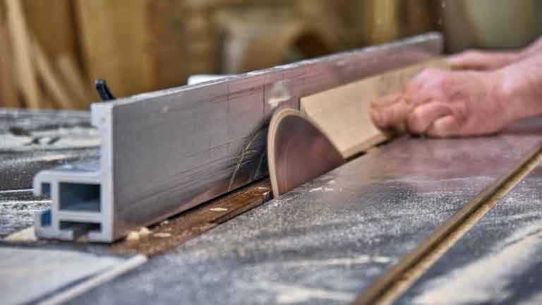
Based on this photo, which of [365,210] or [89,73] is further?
[89,73]

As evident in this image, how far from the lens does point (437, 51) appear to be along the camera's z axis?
2.58 metres

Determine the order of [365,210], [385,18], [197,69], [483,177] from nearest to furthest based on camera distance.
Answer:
[365,210]
[483,177]
[385,18]
[197,69]

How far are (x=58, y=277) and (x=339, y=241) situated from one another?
1.34 ft

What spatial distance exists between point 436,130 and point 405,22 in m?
1.48

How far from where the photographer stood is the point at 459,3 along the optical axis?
335 cm

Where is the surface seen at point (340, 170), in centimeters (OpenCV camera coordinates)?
(15, 4, 161)

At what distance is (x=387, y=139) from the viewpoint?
2090 millimetres

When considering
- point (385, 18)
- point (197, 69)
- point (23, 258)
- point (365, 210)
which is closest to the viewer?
point (23, 258)

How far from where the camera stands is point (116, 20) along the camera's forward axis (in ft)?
15.7

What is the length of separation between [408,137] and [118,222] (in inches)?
44.2

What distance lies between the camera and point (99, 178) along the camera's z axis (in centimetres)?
112

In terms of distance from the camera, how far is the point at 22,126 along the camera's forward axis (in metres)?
2.21

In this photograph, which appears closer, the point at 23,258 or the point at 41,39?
the point at 23,258

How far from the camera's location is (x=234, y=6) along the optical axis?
18.8 ft

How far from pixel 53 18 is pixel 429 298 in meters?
4.03

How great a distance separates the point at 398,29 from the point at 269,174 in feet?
6.90

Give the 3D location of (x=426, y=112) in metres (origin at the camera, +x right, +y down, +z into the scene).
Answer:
(0.42, -0.11, 2.00)

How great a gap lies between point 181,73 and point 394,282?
4394 mm

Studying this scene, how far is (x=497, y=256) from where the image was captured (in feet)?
3.45

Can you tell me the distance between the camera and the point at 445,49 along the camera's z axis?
3322 millimetres

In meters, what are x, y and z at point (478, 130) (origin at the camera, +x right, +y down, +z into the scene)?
(0.57, -0.06, 2.02)
